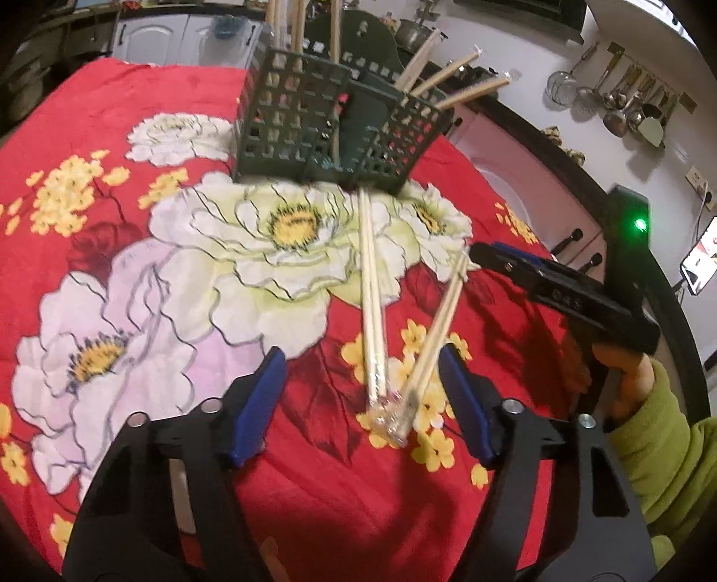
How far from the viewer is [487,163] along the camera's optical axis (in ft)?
1.709

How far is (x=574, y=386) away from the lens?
0.174 meters

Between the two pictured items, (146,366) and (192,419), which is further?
(146,366)

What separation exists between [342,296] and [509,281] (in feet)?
0.704

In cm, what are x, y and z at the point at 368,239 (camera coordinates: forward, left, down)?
(20.2, -0.7, -3.3)

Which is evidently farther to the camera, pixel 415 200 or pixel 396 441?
pixel 415 200

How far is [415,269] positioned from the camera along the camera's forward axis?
21.0cm

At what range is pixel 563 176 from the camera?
36.8 cm

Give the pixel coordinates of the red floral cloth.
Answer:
(135,112)

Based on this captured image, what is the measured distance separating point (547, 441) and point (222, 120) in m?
0.335

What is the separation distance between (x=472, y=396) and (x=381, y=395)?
65 millimetres

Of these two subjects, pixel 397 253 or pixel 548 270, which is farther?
pixel 397 253

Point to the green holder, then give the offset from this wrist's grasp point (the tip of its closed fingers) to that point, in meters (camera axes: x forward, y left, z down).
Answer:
(332,121), offset (0.053, 0.019, -0.160)

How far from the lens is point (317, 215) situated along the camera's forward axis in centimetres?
19.0

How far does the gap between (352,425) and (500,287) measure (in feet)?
0.708

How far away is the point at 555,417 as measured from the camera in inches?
7.08

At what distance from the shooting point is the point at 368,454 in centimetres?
11.2

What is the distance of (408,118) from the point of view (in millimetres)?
205

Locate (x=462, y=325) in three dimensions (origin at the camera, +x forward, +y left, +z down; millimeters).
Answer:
(197, -79, 31)
